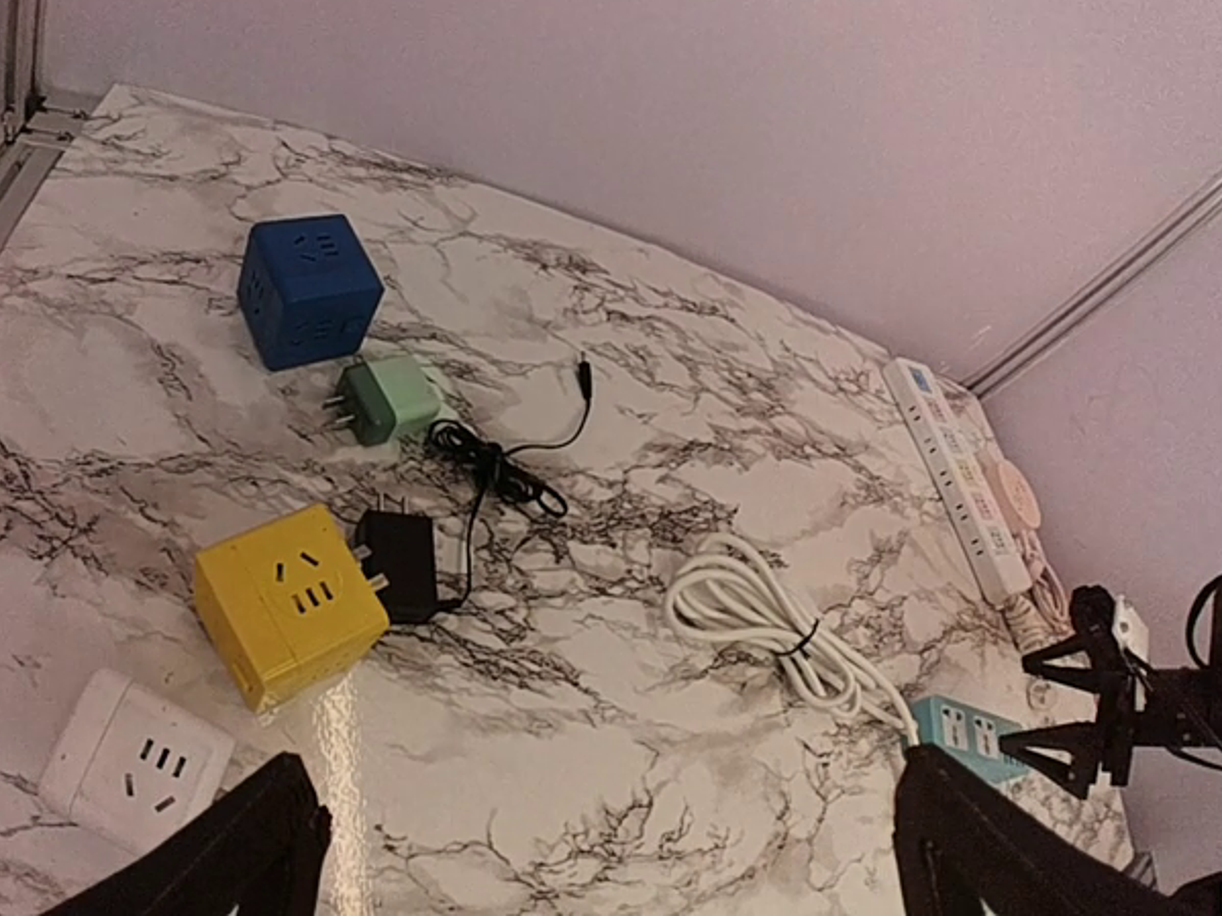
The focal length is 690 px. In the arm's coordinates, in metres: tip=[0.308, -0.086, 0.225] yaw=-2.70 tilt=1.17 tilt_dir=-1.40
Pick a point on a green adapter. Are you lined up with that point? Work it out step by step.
Green adapter: pixel (386, 400)
Going straight down, the gripper lands at: (335, 842)
Gap right in the image ≈ -0.015 m, after correcting for the viewing angle (in raw pixels, the point is right of the landing spot)
Gap up in the image ≈ 0.216 m
Image right, in the arm's axes = (cos(yaw), sin(yaw)) = (cos(-2.70), sin(-2.70)) = (-0.904, -0.427)
Image up, in the arm's axes = (-sin(yaw), cos(yaw)) = (0.427, -0.904)
Move = gap right × image right + gap up × image up = -0.015 × (-0.904, -0.427) + 0.216 × (0.427, -0.904) = (0.106, -0.189) m
New position = tip + move = (0.308, -0.086) + (0.106, -0.189) = (0.414, -0.275) m
Length of the move = √(0.106² + (-0.189)²) = 0.217 m
Lined up (within 0.02 m)? 0.217 ≥ 0.02, so no
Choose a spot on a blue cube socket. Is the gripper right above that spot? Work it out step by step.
Blue cube socket: pixel (309, 282)
Going straight down, the gripper lands at: (335, 842)
Gap right in the image ≈ -0.075 m
Gap up in the image ≈ 0.247 m
Image right, in the arm's axes = (cos(yaw), sin(yaw)) = (cos(-2.70), sin(-2.70)) = (-0.904, -0.427)
Image up, in the arm's axes = (-sin(yaw), cos(yaw)) = (0.427, -0.904)
Move = gap right × image right + gap up × image up = -0.075 × (-0.904, -0.427) + 0.247 × (0.427, -0.904) = (0.173, -0.191) m
New position = tip + move = (0.308, -0.086) + (0.173, -0.191) = (0.481, -0.277) m
Length of the move = √(0.173² + (-0.191)²) = 0.258 m
Lined up (within 0.02 m)? 0.258 ≥ 0.02, so no
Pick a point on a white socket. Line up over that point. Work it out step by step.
White socket: pixel (135, 768)
Going straight down, the gripper lands at: (335, 842)
Gap right in the image ≈ -0.082 m
Gap up in the image ≈ 0.008 m
Image right, in the arm's axes = (cos(yaw), sin(yaw)) = (cos(-2.70), sin(-2.70)) = (-0.904, -0.427)
Image up, in the arm's axes = (-sin(yaw), cos(yaw)) = (0.427, -0.904)
Move = gap right × image right + gap up × image up = -0.082 × (-0.904, -0.427) + 0.008 × (0.427, -0.904) = (0.078, 0.028) m
New position = tip + move = (0.308, -0.086) + (0.078, 0.028) = (0.386, -0.058) m
Length of the move = √(0.078² + 0.028²) = 0.083 m
Lined up before the move (within 0.02 m)? 0.083 ≥ 0.02, so no
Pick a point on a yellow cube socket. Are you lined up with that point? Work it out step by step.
Yellow cube socket: pixel (290, 611)
Going straight down, the gripper lands at: (335, 842)
Gap right in the image ≈ -0.038 m
Gap up in the image ≈ 0.080 m
Image right, in the arm's axes = (cos(yaw), sin(yaw)) = (cos(-2.70), sin(-2.70)) = (-0.904, -0.427)
Image up, in the arm's axes = (-sin(yaw), cos(yaw)) = (0.427, -0.904)
Move = gap right × image right + gap up × image up = -0.038 × (-0.904, -0.427) + 0.080 × (0.427, -0.904) = (0.069, -0.056) m
New position = tip + move = (0.308, -0.086) + (0.069, -0.056) = (0.377, -0.142) m
Length of the move = √(0.069² + (-0.056)²) = 0.089 m
Lined up (within 0.02 m)? 0.089 ≥ 0.02, so no
